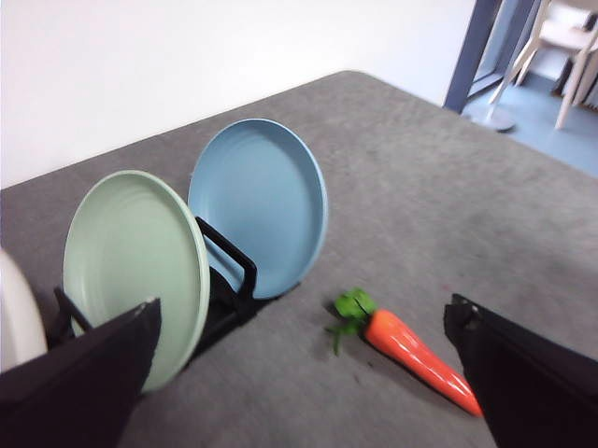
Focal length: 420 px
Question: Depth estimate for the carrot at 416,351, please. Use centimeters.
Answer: around 45 cm

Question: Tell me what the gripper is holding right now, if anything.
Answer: The gripper isn't holding anything.

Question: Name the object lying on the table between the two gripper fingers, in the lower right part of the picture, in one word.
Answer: Carrot

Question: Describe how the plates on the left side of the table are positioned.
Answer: Upright, on their edges

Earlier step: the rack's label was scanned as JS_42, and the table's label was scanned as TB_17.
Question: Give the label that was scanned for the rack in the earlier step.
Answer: The rack's label was scanned as JS_42.

